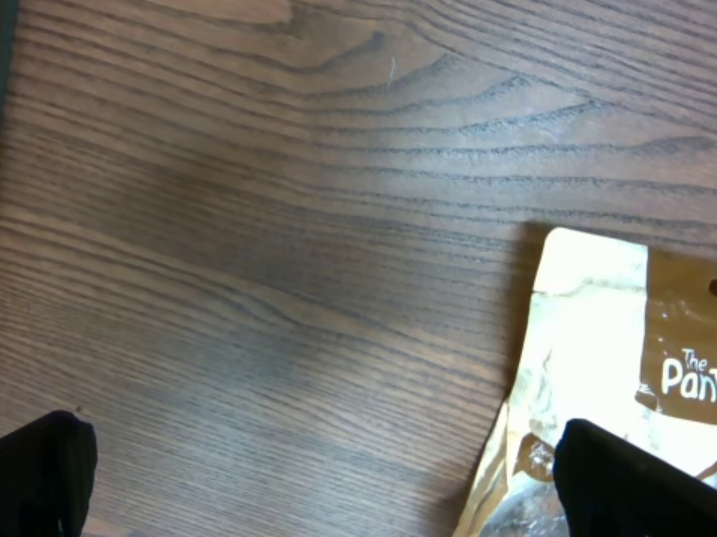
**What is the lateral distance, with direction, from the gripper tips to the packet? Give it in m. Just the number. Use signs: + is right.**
+0.134

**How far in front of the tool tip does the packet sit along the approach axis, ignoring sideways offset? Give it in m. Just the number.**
0.085

